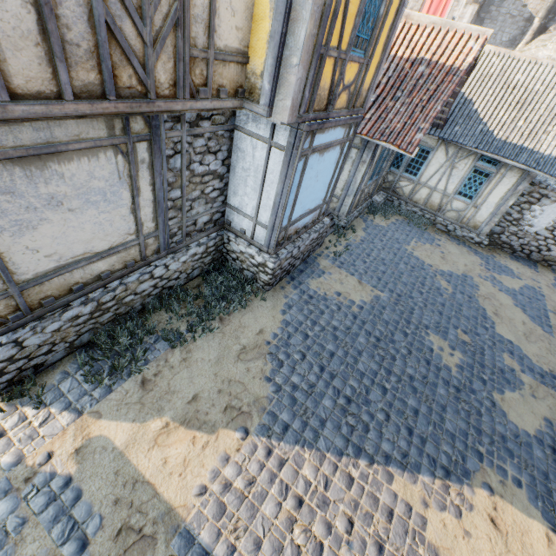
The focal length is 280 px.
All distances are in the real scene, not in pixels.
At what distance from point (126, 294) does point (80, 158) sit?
8.53ft

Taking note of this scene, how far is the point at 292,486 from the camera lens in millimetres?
4328

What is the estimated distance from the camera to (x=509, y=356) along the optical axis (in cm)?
759

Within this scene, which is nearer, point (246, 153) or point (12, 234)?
point (12, 234)

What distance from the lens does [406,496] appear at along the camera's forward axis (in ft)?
15.0

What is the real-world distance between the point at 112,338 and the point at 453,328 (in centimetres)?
863

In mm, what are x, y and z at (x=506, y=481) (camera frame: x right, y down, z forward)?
(4201, 3738, 5102)

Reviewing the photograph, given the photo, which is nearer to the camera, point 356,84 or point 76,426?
point 76,426

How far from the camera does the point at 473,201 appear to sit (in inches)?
468

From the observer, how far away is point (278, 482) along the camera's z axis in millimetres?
4320

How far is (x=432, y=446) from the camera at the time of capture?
17.3ft

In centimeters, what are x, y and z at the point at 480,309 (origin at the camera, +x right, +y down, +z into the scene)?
(650, 102, 891)

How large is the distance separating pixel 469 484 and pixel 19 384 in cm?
783

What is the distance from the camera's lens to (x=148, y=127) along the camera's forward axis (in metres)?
4.28

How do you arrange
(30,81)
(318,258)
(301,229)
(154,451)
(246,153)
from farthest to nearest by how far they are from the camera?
(318,258) > (301,229) > (246,153) > (154,451) > (30,81)

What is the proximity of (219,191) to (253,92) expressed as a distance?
92.2 inches

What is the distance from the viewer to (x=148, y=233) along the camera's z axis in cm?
536

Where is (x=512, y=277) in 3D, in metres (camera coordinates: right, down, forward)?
(9.30, -0.02, 11.00)

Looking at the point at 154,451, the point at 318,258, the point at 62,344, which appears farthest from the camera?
the point at 318,258

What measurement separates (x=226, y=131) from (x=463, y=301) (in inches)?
343

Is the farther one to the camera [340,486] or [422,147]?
[422,147]

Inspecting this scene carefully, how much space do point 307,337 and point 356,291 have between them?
8.28ft

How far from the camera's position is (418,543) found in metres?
4.15
